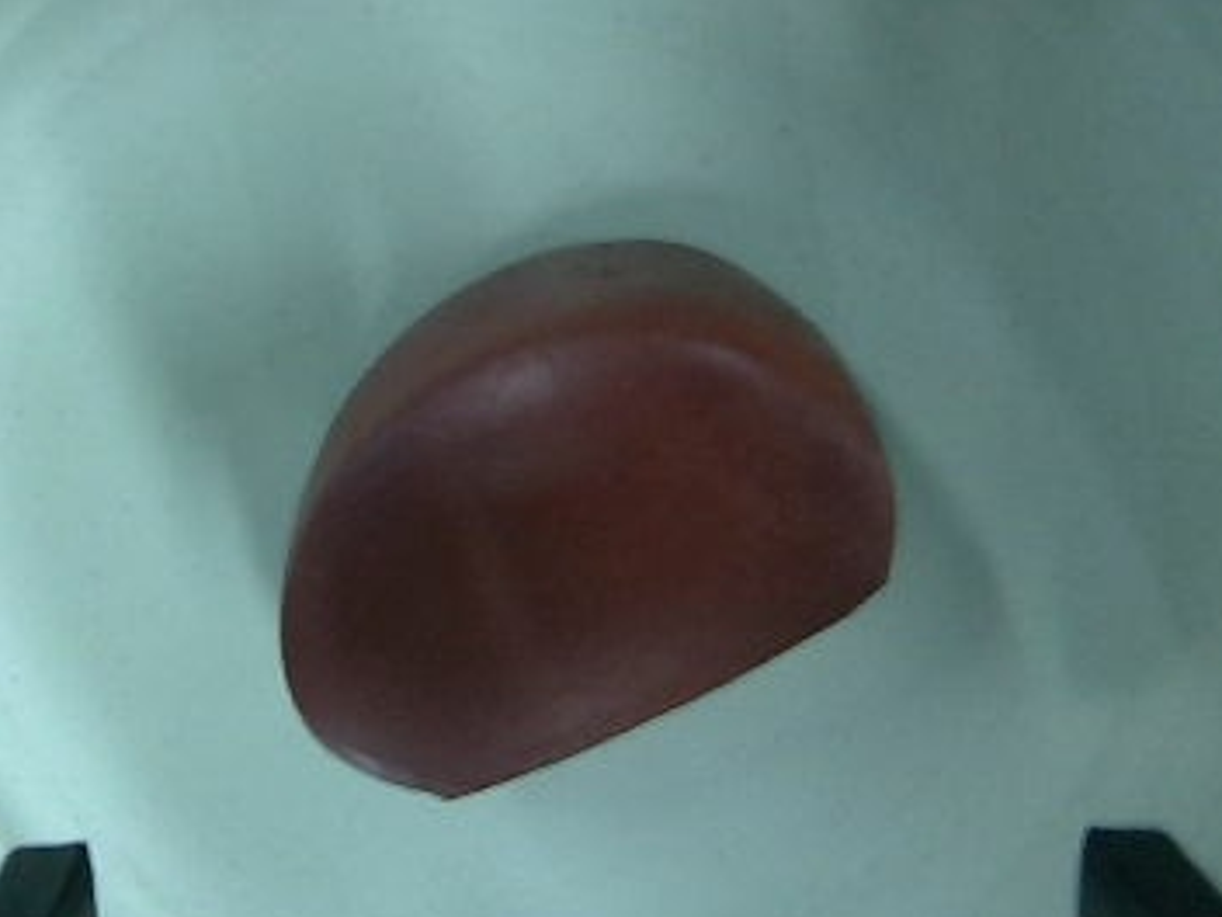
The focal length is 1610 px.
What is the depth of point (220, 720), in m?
0.200
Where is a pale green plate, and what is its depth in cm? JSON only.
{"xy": [26, 161], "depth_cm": 18.3}
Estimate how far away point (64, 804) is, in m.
0.202
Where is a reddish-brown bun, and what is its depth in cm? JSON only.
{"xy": [591, 505], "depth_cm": 14.8}
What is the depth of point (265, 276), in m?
0.184
